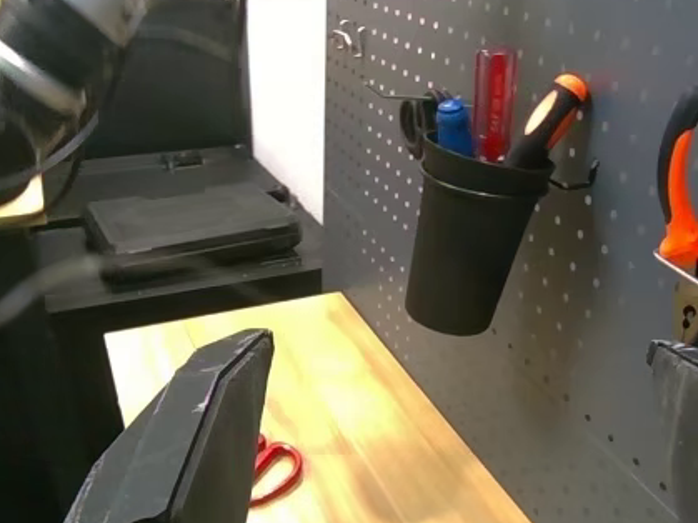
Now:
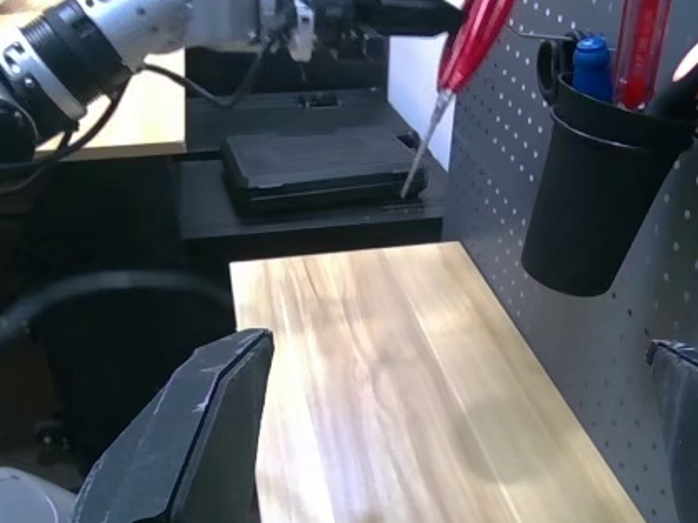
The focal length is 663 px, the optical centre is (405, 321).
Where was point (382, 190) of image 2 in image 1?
[257, 247]
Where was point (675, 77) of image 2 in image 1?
[526, 131]
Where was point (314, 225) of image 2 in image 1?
[190, 287]
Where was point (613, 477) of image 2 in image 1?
[512, 503]
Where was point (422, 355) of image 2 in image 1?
[316, 408]
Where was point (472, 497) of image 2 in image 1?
out of view
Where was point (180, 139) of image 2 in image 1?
[39, 209]
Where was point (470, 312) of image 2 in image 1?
[359, 359]
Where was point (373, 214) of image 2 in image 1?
[251, 270]
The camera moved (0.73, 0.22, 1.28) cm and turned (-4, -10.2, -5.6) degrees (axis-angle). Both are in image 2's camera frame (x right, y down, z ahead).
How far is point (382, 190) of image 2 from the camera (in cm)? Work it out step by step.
Match in image 1: (257, 247)
Lens distortion: small
Corrected for the turn = (257, 247) rotated by (4, 10.2, 5.6) degrees = (386, 194)
Disparity in x = 386 − 382 = 4 px, too small to triangulate
Depth by eye ≈ 113.7 cm
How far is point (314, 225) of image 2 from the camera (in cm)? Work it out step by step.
Match in image 1: (190, 287)
Lens distortion: small
Corrected for the turn = (190, 287) rotated by (4, 10.2, 5.6) degrees = (320, 228)
Disparity in x = 320 − 314 = 6 px, too small to triangulate
Depth by eye ≈ 106.5 cm
